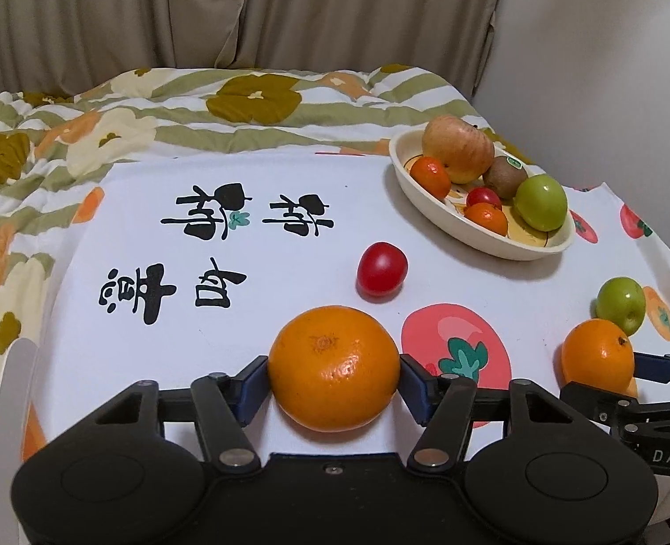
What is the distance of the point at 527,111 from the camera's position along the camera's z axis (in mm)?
981

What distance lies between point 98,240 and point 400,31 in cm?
135.7

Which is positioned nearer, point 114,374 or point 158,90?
point 114,374

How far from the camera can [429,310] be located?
8.10 inches

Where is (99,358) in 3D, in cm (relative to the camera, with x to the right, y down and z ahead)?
(-13.2, 4.7, 14.6)

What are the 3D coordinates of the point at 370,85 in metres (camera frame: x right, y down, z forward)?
(0.128, -0.686, 1.063)

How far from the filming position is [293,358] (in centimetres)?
12.6

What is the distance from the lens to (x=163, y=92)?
833mm

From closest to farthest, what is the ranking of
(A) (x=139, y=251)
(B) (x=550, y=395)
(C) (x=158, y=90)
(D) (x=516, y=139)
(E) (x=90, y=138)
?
(B) (x=550, y=395) → (A) (x=139, y=251) → (E) (x=90, y=138) → (C) (x=158, y=90) → (D) (x=516, y=139)

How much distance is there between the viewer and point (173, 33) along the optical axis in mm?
824

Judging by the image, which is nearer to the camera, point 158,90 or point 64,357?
point 64,357

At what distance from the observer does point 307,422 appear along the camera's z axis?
123mm

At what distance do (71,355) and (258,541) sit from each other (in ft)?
0.574

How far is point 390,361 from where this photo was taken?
5.12 inches

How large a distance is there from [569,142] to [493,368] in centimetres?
106.0

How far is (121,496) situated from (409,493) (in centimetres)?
5.4

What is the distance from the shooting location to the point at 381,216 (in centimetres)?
26.3

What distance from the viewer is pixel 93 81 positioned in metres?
0.895

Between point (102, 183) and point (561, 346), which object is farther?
point (102, 183)

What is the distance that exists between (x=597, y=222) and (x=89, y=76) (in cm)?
163.3

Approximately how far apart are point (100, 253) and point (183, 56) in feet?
3.595

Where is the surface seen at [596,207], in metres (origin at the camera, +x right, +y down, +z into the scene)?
(0.409, -0.107, 0.388)

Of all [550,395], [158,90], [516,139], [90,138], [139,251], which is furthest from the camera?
[516,139]
